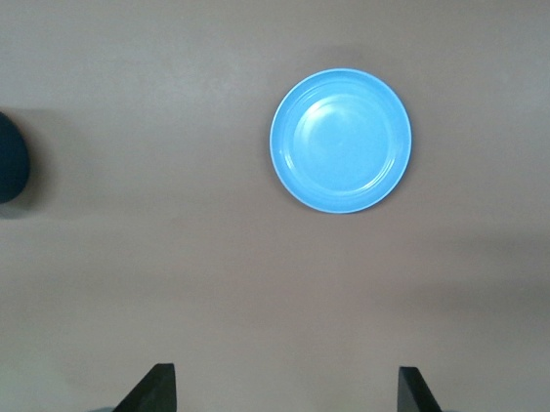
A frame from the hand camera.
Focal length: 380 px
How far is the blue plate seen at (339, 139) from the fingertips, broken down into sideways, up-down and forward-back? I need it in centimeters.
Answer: 5.0 cm right, then 15.4 cm up, then 40.0 cm forward
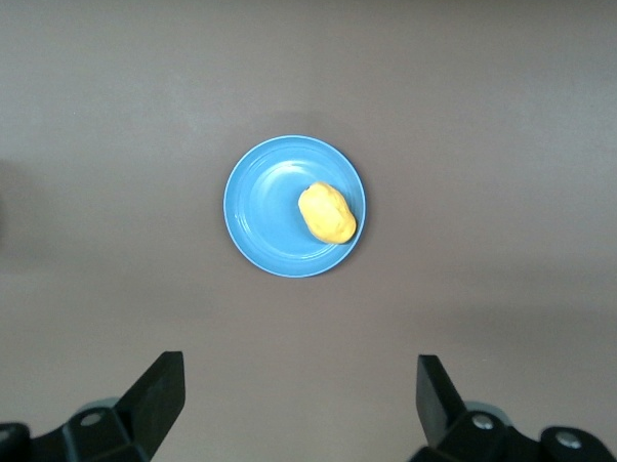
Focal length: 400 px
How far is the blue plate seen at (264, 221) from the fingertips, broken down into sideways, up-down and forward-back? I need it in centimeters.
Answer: 8.0 cm left, then 0.6 cm up, then 41.3 cm forward
